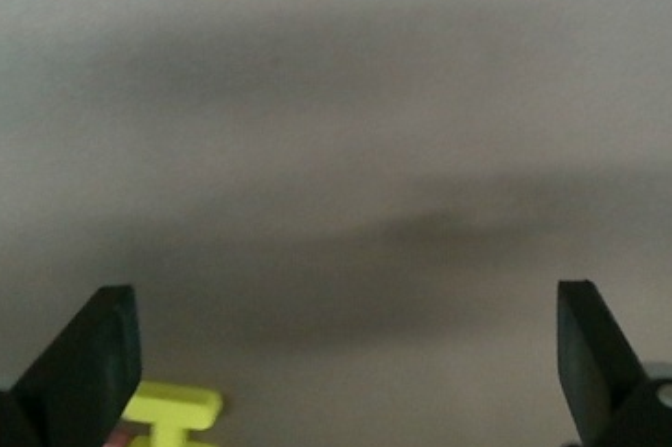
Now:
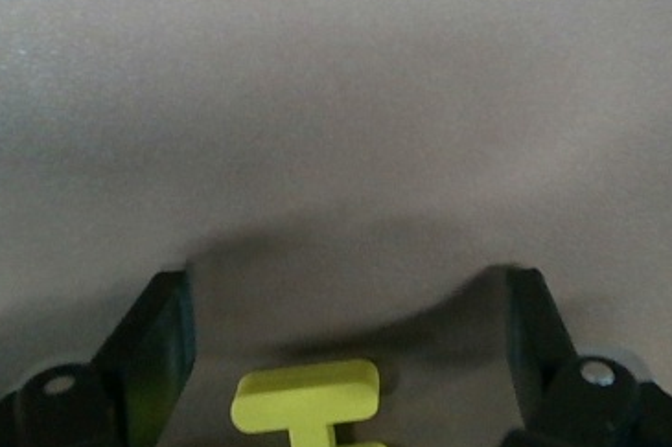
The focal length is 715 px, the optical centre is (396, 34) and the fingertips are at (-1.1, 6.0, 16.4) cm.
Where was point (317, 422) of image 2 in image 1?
[175, 422]
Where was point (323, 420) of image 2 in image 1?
[178, 422]
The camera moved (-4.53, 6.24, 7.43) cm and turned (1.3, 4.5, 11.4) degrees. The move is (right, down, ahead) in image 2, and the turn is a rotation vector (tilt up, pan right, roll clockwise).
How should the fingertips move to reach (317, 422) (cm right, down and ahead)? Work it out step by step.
Match in image 1: (175, 422)
Lens distortion: small
With the camera's turn undone = (175, 422) rotated by (-1.3, -4.5, -11.4) degrees = (196, 496)
Parallax in x = 196 - 317 = -121 px
Pixels from centre = 196 - 396 = -200 px
Depth = (focal length · move right - pixels from centre · move ahead) / parallax = (715 · (-4.53) - (-200) · 7.43) / (-121) = (-3238.95 - (-1486)) / (-121) = -1752.95 / (-121) = 14.5 cm
Right of the camera = (x - centre x) · depth / focal length = (317 - 396) · 14.5 / 715 = -1.6 cm
Down from the camera = (y - centre y) · depth / focal length = (422 - 34) · 14.5 / 715 = 7.9 cm
Offset = (right, down, depth) - fingertips = (-1.6, 7.9, 14.5) - (-1.1, 6.0, 16.4) = (-0.5, 1.9, -1.9) cm
Between the fingers? maybe
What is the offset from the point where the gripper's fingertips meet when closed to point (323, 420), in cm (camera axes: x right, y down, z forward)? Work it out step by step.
Match in image 1: (178, 422)
Lens distortion: small
With the camera's turn undone = (178, 422) rotated by (-1.3, -4.5, -11.4) degrees = (199, 495)
Parallax in x = 199 - 323 = -124 px
Pixels from centre = 199 - 396 = -197 px
Depth = (focal length · move right - pixels from centre · move ahead) / parallax = (715 · (-4.53) - (-197) · 7.43) / (-124) = (-3238.95 - (-1463.71)) / (-124) = -1775.24 / (-124) = 14.3 cm
Right of the camera = (x - centre x) · depth / focal length = (323 - 396) · 14.3 / 715 = -1.5 cm
Down from the camera = (y - centre y) · depth / focal length = (420 - 34) · 14.3 / 715 = 7.7 cm
Offset = (right, down, depth) - fingertips = (-1.5, 7.7, 14.3) - (-1.1, 6.0, 16.4) = (-0.4, 1.7, -2.1) cm
Between the fingers? maybe
